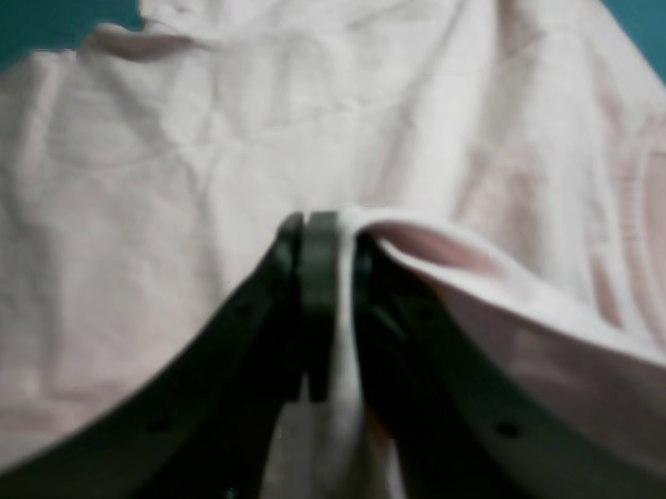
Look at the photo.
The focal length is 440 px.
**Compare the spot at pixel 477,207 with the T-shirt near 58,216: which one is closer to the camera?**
The spot at pixel 477,207.

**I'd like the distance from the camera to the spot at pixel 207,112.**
261 millimeters.

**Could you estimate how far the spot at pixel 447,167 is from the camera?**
205 millimeters.

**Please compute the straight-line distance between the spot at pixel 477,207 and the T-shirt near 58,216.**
235 millimeters.

